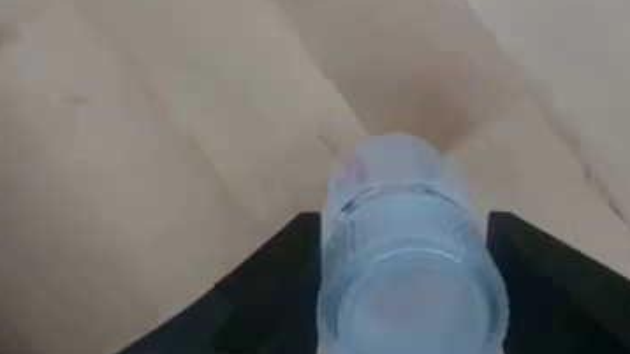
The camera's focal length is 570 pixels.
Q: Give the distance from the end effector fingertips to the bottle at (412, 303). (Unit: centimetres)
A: 2.3 cm
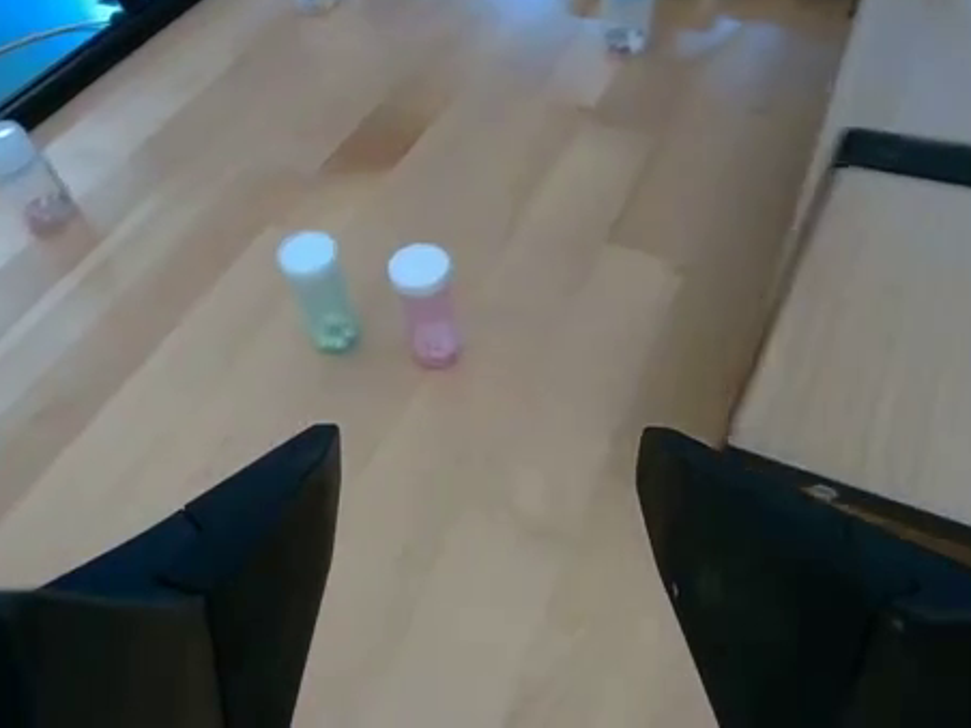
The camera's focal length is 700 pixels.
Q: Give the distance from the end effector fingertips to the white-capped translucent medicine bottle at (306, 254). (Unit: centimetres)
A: 22.2 cm
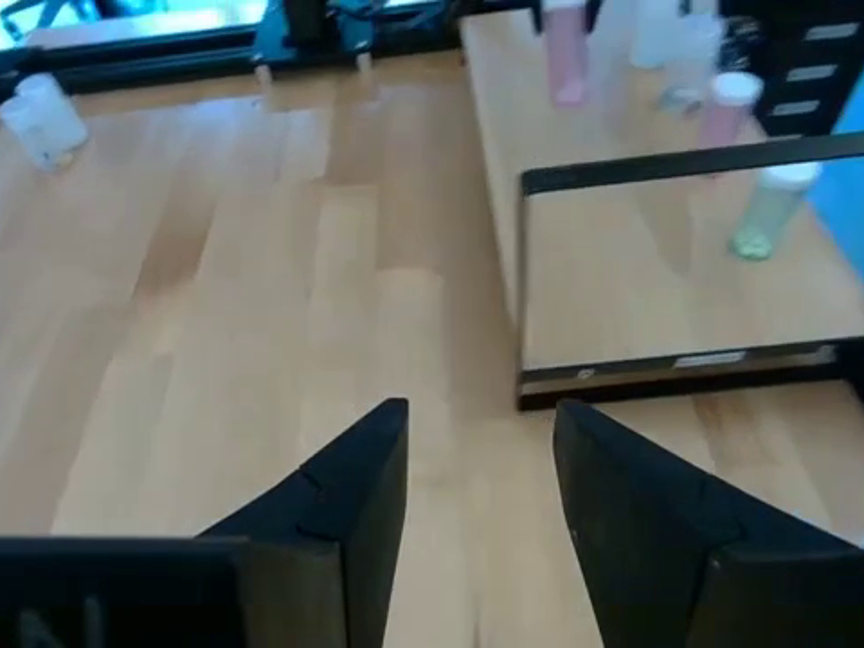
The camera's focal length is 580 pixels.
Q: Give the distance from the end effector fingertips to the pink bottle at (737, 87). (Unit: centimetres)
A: 33.7 cm
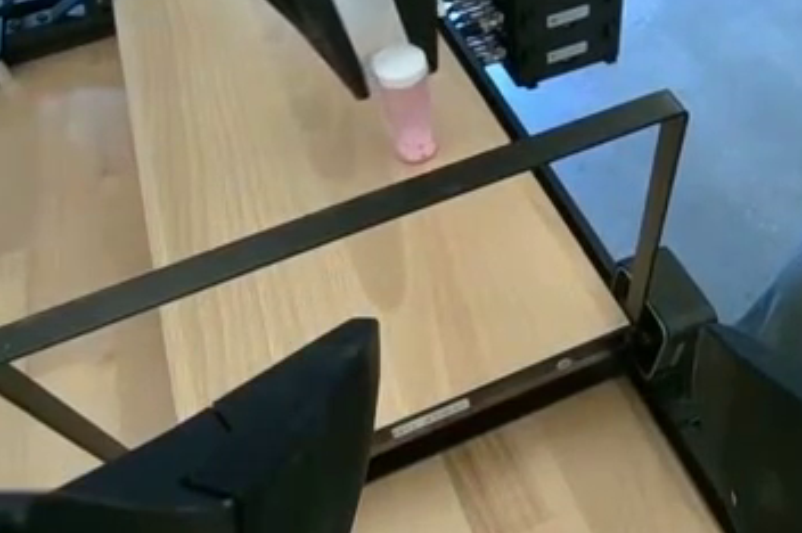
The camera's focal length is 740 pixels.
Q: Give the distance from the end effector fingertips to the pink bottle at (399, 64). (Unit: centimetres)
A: 27.4 cm
